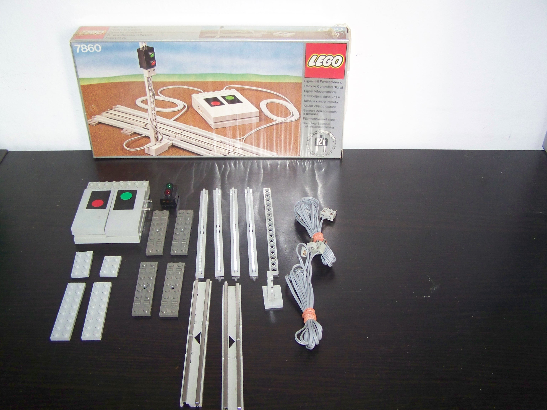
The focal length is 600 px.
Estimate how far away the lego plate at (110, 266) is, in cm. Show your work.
Endpoints: (100, 276), (121, 256)
Actual span ≈ 2.7 cm
Apparent span = √((121 − 100)² + (276 − 256)²) = 29 px
Depth = focal length × actual span ÷ apparent span = 600 × 2.7 ÷ 29 = 55.9 cm
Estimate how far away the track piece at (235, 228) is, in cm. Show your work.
Endpoints: (233, 187), (235, 279)
Actual span ≈ 9.3 cm
Apparent span = √((235 − 233)² + (279 − 187)²) = 92 px
Depth = focal length × actual span ÷ apparent span = 600 × 9.3 ÷ 92 = 60.7 cm
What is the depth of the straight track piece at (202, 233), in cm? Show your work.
Endpoints: (203, 188), (199, 277)
Actual span ≈ 9.0 cm
Apparent span = √((203 − 199)² + (277 − 188)²) = 89 px
Depth = focal length × actual span ÷ apparent span = 600 × 9.0 ÷ 89 = 60.7 cm
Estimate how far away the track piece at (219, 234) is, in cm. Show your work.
Endpoints: (216, 187), (220, 280)
Actual span ≈ 9.4 cm
Apparent span = √((220 − 216)² + (280 − 187)²) = 93 px
Depth = focal length × actual span ÷ apparent span = 600 × 9.4 ÷ 93 = 60.6 cm
